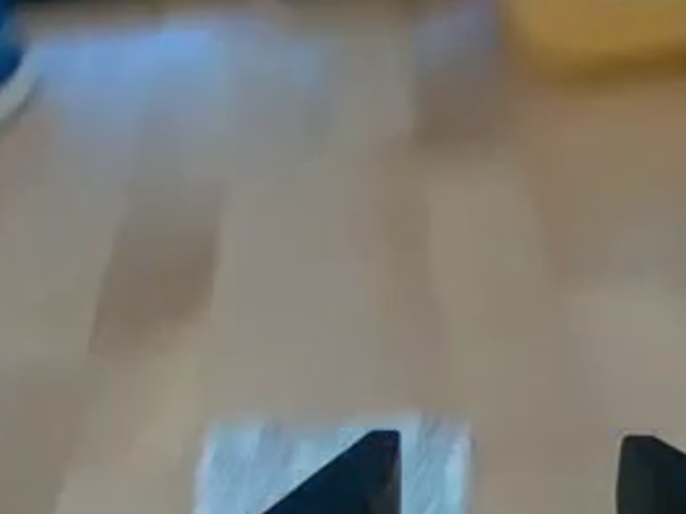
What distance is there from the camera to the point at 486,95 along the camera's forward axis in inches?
16.99

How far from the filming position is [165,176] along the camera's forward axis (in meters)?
0.417

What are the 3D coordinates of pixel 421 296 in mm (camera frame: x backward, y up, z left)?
(-335, -16, -32)

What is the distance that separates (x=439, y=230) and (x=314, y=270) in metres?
0.056

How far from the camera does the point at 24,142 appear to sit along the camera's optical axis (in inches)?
17.94

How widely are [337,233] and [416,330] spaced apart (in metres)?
0.067

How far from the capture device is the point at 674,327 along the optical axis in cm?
30.3

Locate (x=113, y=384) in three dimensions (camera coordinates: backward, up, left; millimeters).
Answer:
(-324, -48, 85)

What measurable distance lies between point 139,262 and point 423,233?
12.3 centimetres

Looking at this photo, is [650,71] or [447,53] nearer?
[650,71]

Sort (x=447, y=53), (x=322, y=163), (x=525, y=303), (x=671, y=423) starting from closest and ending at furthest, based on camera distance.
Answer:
(x=671, y=423) → (x=525, y=303) → (x=322, y=163) → (x=447, y=53)

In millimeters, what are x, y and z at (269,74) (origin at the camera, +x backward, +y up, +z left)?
(-473, 98, 38)

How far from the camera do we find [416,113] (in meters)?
0.428

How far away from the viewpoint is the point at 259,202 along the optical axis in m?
0.393

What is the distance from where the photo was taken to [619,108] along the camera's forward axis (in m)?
0.409

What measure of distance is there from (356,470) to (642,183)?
310mm

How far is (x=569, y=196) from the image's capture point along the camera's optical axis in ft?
1.198

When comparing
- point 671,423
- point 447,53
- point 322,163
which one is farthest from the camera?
point 447,53

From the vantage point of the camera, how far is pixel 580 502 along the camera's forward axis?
0.258m

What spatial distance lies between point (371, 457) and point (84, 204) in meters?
0.340

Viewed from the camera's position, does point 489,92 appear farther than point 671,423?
Yes

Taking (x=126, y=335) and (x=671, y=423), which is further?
(x=126, y=335)

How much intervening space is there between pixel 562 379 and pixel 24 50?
353 mm
